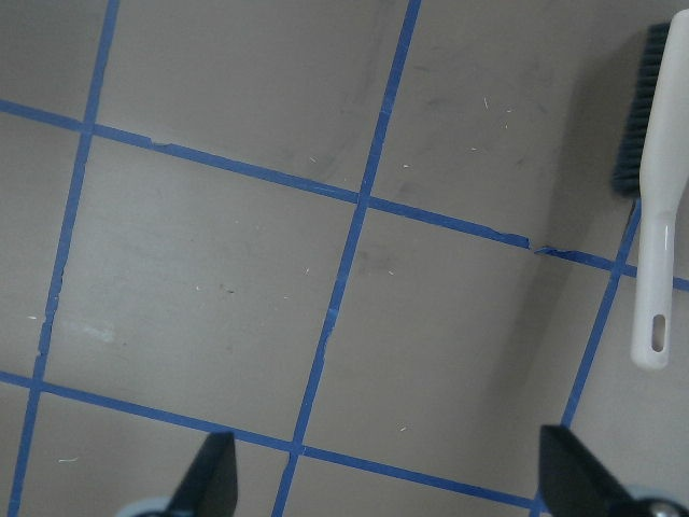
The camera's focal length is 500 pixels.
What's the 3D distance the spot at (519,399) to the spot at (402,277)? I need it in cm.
15.9 centimeters
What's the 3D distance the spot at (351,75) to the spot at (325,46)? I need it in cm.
3.2 centimeters
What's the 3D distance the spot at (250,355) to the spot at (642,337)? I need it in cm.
32.0 centimeters
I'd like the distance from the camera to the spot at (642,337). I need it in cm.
36.9 centimeters
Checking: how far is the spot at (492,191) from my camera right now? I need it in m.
0.437 meters
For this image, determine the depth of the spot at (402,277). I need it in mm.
446 millimeters
